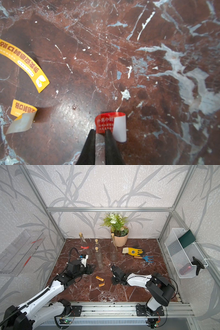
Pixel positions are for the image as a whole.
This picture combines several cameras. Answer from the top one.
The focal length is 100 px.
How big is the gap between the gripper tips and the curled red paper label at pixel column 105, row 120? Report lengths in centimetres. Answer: roughly 1.3 cm
